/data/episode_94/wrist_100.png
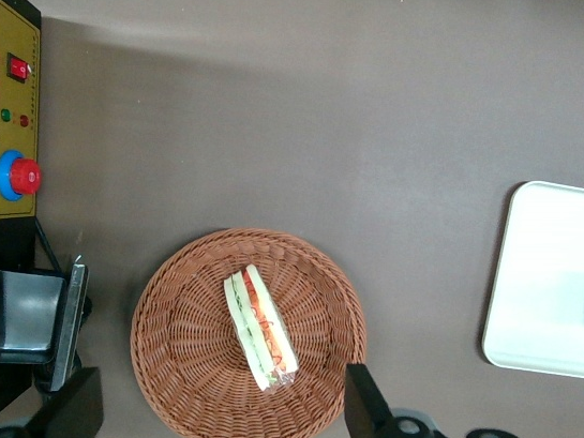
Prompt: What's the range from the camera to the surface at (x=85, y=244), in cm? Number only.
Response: 54.6

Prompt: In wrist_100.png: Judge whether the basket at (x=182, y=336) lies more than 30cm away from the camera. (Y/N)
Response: Y

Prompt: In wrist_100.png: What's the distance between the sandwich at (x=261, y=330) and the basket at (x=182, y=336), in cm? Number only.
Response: 14.5

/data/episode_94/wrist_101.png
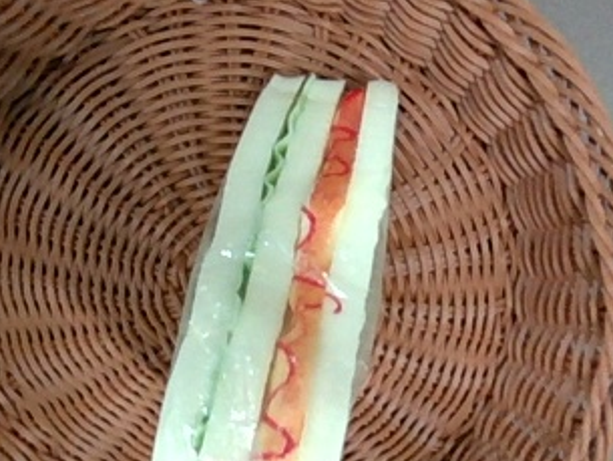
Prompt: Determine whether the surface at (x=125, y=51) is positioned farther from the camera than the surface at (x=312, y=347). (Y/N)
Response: Y

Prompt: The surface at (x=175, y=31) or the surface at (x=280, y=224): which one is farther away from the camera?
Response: surface at (x=175, y=31)

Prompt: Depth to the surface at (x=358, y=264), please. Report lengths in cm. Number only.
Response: 22.7

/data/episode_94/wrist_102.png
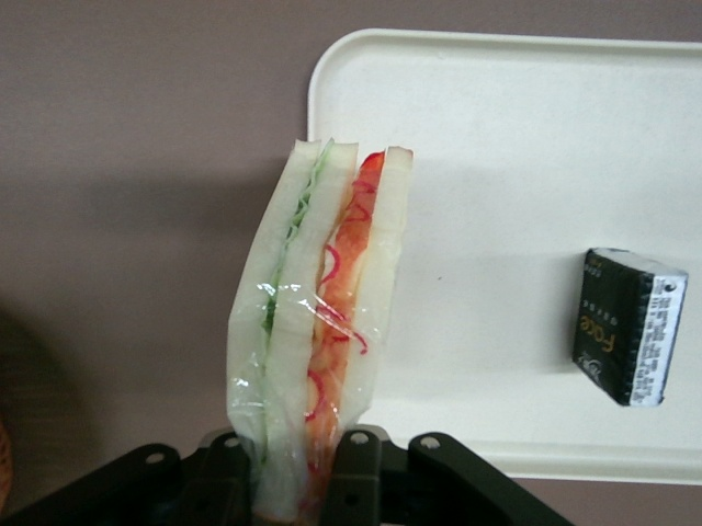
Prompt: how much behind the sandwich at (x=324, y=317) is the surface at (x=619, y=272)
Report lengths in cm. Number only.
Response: 9.7

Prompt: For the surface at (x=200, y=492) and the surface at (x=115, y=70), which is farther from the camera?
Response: surface at (x=115, y=70)

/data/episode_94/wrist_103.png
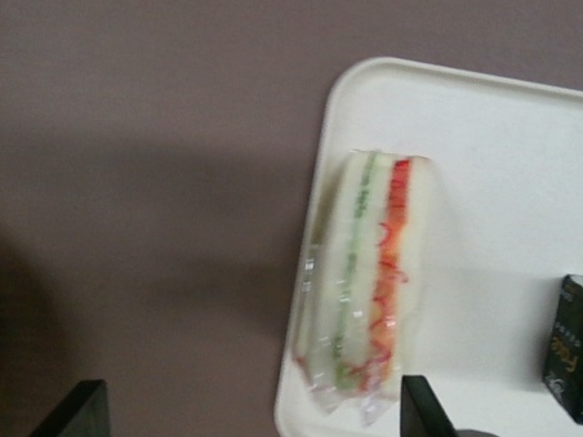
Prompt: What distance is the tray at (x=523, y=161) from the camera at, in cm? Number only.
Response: 30.0

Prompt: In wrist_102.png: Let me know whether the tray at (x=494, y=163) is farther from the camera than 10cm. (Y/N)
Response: Y

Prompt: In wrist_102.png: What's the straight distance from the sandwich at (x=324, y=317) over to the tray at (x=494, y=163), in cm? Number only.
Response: 16.9

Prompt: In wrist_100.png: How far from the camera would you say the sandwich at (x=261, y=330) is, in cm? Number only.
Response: 46.1

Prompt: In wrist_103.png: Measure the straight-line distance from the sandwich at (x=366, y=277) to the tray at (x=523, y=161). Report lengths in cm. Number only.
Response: 13.2

